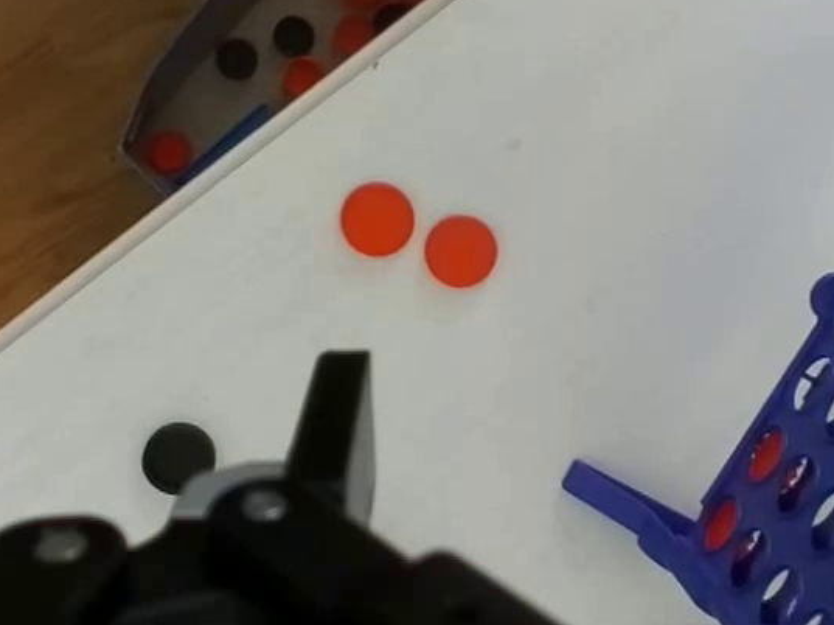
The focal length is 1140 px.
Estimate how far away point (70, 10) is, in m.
1.069
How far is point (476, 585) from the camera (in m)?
0.095
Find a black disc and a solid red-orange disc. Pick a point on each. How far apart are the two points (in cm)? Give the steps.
Black disc: pixel (176, 448), depth ≈ 50.2 cm
Solid red-orange disc: pixel (376, 215), depth ≈ 49.4 cm
Offset across the image ≈ 13.6 cm
Depth offset = 50.2 - 49.4 = 0.8 cm
Distance = sqrt(offset across the image^2 + depth offset^2) = sqrt(13.6^2 + 0.8^2) = 13.6 cm
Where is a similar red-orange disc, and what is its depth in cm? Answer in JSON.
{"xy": [170, 150], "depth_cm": 87.9}
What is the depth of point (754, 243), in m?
0.519
